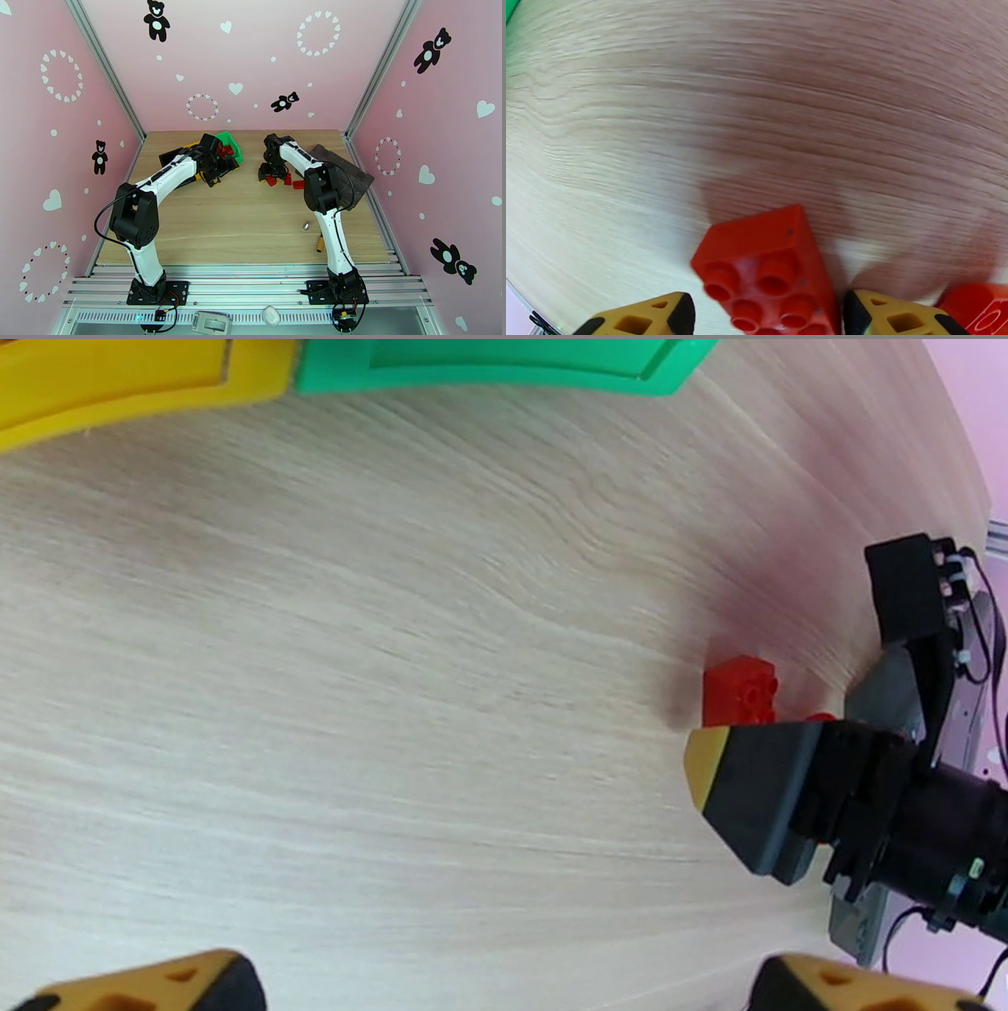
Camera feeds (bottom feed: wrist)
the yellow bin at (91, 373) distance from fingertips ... 5.6 in
